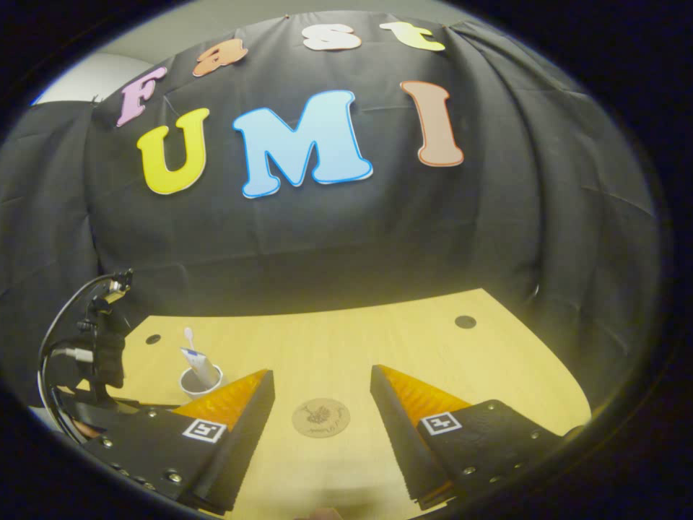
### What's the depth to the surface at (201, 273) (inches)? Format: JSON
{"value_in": 25.3}

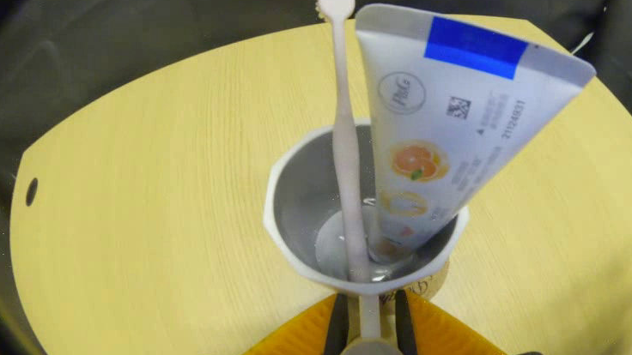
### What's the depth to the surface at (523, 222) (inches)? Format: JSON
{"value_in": 9.2}

